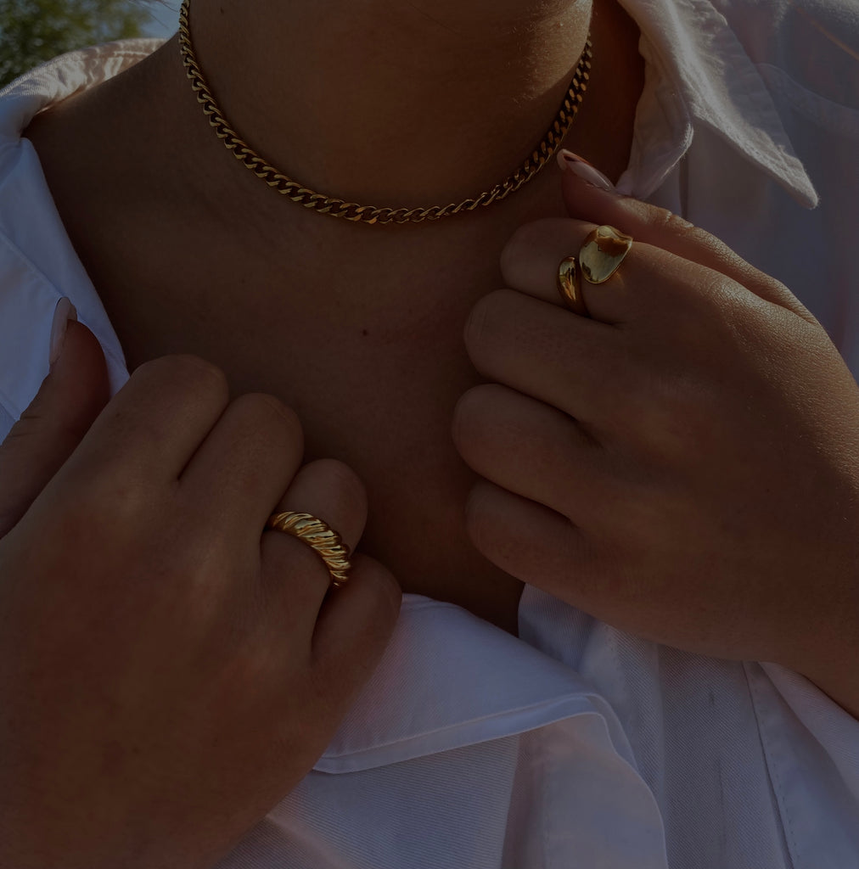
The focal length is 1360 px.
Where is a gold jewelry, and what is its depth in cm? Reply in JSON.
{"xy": [317, 541], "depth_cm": 28.8}
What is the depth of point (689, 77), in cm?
35.1
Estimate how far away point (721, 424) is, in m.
0.287
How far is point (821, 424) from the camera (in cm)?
29.4
